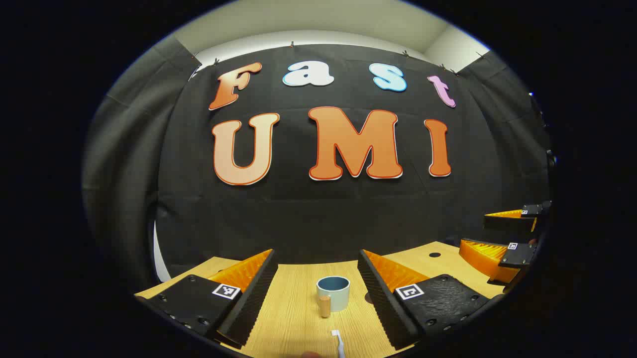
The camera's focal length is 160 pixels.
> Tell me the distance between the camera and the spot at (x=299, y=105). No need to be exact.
About 58 cm from the camera.
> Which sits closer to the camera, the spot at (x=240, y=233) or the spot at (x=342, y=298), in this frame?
Should be the spot at (x=342, y=298).
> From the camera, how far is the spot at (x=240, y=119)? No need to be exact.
57 cm or so.
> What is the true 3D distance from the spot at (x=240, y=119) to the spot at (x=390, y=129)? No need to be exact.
The distance is about 64 cm.
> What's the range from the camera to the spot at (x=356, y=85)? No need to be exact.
Estimated at 59 cm.
